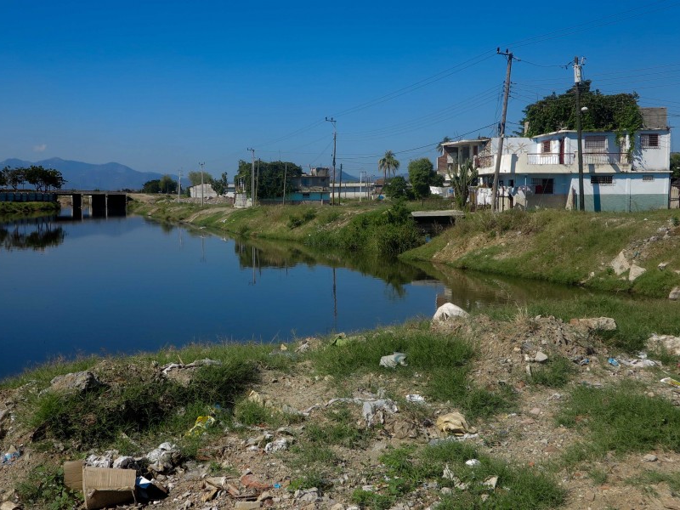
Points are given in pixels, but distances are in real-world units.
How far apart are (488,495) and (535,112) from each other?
4290 centimetres

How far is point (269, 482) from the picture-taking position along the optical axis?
6.38 m

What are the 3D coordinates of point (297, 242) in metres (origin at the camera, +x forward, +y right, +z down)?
(47.92, -3.30, -0.96)

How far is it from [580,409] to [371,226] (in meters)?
33.1

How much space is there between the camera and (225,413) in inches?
323

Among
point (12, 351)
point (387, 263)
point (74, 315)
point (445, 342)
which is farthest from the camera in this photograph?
point (387, 263)

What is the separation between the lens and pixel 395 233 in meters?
38.2

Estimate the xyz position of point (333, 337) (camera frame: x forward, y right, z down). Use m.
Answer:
(12.40, -0.13, 1.67)

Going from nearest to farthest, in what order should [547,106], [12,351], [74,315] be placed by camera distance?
[12,351] → [74,315] → [547,106]

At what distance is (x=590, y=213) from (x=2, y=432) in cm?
2849

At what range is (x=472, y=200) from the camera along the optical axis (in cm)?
4256

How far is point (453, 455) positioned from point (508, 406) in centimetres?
193

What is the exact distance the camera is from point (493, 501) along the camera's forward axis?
18.8ft

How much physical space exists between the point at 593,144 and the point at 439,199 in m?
13.0

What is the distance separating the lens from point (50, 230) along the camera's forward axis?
62.1m

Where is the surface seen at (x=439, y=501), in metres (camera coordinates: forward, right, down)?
(5.95, 0.95, 2.37)

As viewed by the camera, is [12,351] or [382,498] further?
[12,351]

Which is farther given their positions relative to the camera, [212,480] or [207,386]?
[207,386]

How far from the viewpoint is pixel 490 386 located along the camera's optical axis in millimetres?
8902

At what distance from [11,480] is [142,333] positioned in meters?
10.3

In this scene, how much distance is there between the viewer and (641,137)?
38394 millimetres

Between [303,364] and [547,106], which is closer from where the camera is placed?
[303,364]

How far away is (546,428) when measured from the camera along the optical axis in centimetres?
764
